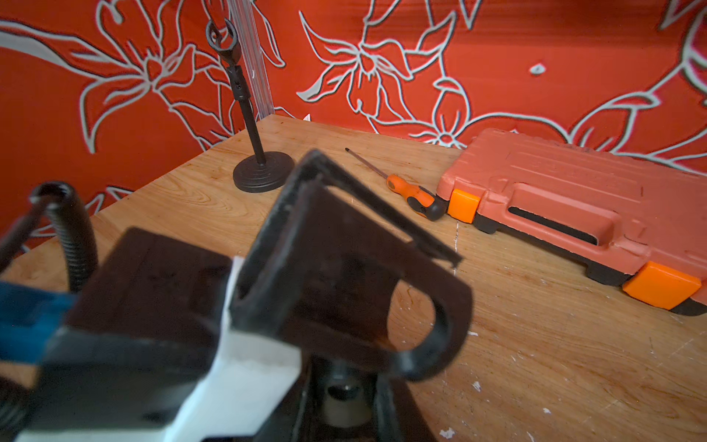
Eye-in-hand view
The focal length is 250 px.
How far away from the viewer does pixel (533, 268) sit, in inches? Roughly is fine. 12
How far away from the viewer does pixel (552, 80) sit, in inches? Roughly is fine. 16
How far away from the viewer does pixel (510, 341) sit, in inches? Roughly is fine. 9
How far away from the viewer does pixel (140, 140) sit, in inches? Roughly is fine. 20
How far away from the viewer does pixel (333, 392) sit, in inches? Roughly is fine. 3
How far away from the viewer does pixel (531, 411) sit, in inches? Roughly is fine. 8
